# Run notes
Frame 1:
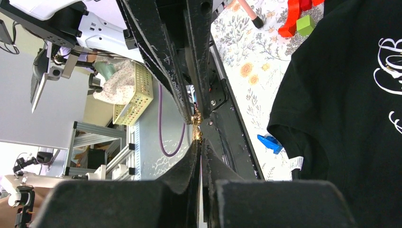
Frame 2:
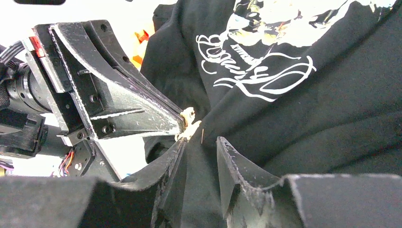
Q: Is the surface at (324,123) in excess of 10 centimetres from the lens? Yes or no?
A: Yes
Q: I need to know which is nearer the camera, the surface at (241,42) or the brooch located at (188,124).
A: The brooch located at (188,124)
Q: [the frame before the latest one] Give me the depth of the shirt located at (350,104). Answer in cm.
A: Approximately 31.8 centimetres
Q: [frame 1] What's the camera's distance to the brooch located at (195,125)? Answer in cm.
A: Approximately 16.3 centimetres
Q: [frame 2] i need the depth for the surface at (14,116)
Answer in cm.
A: Approximately 23.9 centimetres
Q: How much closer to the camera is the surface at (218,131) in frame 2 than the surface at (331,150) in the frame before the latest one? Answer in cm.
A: 7.3 centimetres
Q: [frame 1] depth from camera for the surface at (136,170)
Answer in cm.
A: Approximately 79.2 centimetres
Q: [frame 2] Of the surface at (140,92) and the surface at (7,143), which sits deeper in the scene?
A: The surface at (7,143)
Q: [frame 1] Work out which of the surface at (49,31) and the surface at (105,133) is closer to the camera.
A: The surface at (49,31)
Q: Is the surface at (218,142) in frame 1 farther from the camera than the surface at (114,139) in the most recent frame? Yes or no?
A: Yes
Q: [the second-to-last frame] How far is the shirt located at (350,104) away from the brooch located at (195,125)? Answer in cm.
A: Approximately 28.5 centimetres
